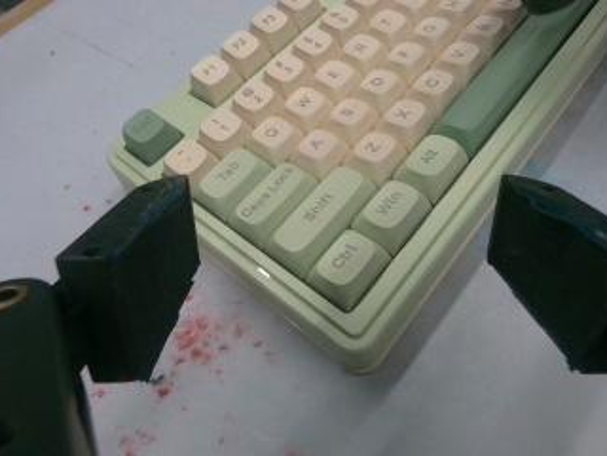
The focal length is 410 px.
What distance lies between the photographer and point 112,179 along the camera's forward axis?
216 mm

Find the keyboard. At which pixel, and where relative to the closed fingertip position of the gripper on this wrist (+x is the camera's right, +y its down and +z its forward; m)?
(367, 179), offset (0.012, -0.012, 0.033)

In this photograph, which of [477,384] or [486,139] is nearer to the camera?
[477,384]

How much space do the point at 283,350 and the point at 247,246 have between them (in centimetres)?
3.9

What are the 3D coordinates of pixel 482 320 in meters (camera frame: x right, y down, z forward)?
(0.059, 0.030, 0.133)

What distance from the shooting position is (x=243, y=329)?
0.502 feet

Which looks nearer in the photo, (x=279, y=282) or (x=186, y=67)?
(x=279, y=282)

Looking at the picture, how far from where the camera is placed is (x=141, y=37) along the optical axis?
28.7 cm

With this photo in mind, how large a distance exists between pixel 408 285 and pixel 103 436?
116 millimetres

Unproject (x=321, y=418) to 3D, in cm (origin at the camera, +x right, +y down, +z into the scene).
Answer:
(0.6, 6.0, 13.0)

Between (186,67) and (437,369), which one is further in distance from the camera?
(186,67)

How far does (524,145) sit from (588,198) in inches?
1.23

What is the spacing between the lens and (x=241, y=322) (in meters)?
0.15

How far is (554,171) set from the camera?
0.508ft

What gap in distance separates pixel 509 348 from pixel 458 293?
0.02m

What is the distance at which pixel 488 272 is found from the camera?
0.463 ft

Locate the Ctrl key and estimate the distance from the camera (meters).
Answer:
(348, 259), 0.125 meters

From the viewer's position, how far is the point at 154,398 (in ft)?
0.48

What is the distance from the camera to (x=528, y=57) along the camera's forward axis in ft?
0.50
